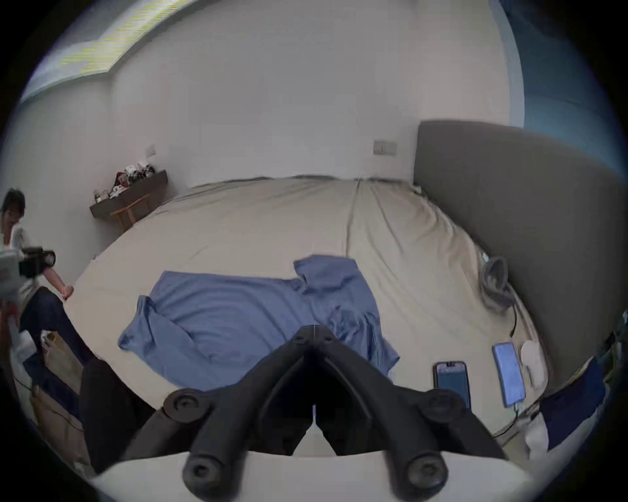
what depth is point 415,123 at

102.2cm

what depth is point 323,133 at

116.8cm

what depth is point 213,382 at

25.8cm

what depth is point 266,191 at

112.5cm

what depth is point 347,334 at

34.6cm

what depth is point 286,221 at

76.6cm

